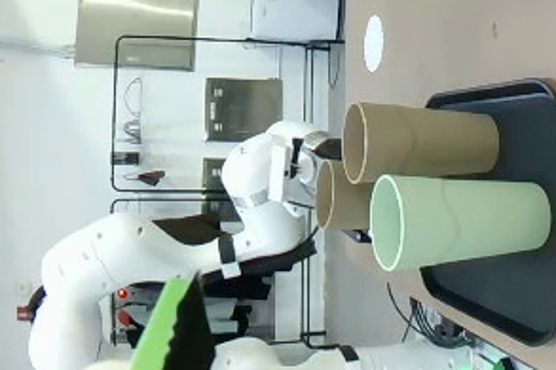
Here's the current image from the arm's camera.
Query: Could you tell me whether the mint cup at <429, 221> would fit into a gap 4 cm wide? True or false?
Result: False.
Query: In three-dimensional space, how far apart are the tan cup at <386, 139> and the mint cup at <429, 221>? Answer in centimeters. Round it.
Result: approx 12 cm
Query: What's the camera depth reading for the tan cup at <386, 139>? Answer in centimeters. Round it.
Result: 68 cm.
